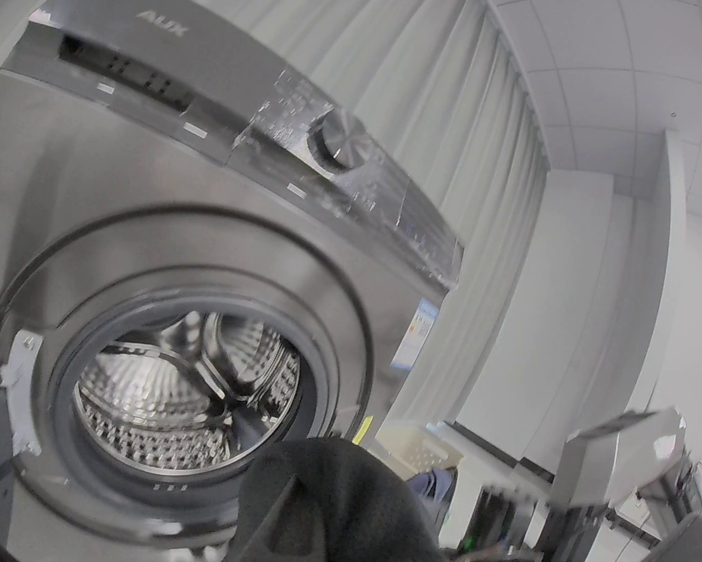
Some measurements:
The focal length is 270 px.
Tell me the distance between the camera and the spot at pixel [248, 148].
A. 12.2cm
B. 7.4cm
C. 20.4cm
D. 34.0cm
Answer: C
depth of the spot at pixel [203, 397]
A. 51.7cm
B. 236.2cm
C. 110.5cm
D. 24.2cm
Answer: A
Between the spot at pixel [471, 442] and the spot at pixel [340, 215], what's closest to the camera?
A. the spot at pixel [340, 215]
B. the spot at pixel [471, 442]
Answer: A
